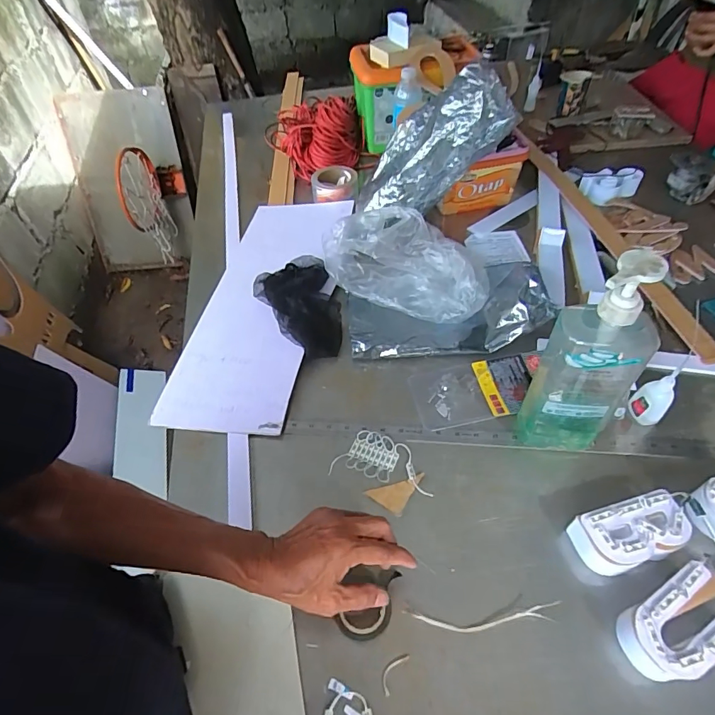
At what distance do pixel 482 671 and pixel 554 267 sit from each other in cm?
64.9

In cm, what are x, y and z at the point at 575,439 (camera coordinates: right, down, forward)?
(27.5, 10.4, 55.9)

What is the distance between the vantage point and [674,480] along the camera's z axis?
54.2 centimetres

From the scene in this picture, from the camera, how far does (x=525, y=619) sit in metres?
0.461

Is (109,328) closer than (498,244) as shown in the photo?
No

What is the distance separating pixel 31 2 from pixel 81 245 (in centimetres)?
96.6

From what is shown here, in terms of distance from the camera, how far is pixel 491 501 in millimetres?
549

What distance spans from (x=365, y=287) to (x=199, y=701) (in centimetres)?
56.5

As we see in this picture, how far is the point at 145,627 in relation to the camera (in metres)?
0.374

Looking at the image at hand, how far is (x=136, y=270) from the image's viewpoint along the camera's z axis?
79.18 inches

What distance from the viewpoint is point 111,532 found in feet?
1.256

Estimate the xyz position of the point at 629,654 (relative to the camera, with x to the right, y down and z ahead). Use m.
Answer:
(0.272, 0.297, 0.443)

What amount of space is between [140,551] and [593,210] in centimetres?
99.6

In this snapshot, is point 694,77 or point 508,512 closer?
point 508,512

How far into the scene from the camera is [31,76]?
1633 mm

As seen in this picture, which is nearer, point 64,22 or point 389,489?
point 389,489

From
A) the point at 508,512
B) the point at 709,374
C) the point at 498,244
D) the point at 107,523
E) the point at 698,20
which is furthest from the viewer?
the point at 698,20

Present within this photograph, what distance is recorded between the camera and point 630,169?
3.079ft

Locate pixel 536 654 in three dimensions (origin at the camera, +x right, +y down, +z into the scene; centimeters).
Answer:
(18.0, 29.9, 44.5)

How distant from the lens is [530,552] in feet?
1.669

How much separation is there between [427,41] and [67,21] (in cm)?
179.2

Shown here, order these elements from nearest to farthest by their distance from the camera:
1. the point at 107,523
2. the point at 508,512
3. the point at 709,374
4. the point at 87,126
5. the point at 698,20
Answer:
the point at 107,523
the point at 508,512
the point at 709,374
the point at 698,20
the point at 87,126

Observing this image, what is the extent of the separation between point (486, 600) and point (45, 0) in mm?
2550
